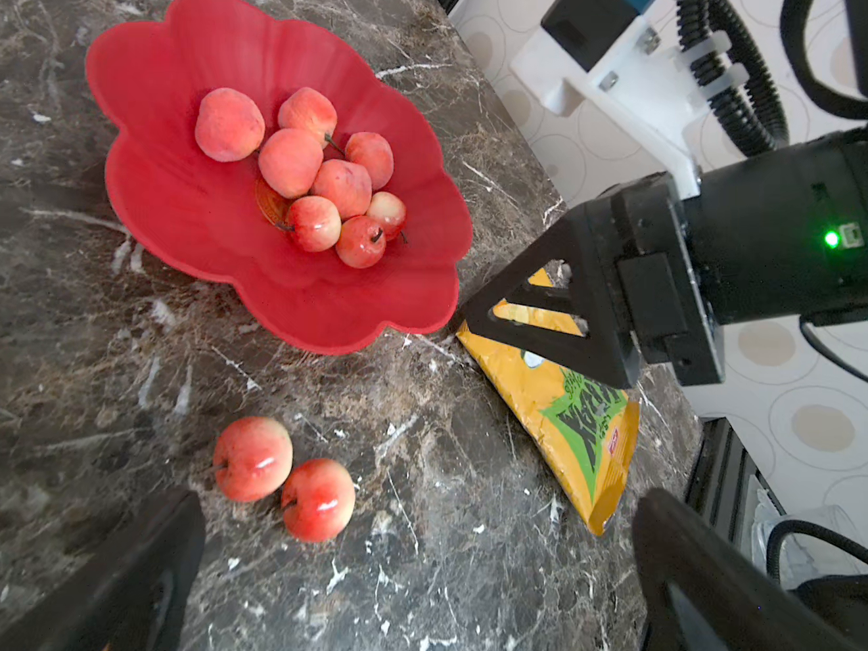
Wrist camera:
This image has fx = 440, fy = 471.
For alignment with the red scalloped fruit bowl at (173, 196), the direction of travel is left.
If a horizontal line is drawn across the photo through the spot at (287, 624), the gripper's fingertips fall above it.
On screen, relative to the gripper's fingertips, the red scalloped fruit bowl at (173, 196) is higher.
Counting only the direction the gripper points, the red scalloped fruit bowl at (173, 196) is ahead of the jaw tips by 17.6 centimeters.
